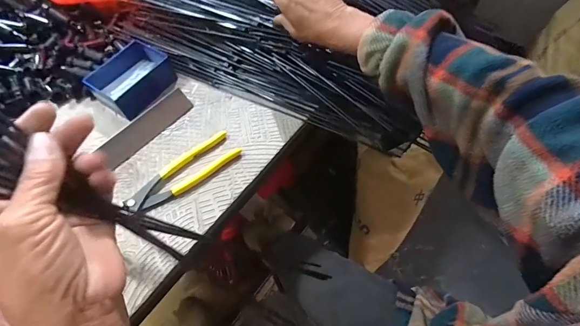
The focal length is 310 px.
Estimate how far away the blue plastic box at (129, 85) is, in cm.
48.9
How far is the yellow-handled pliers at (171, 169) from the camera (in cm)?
42.1
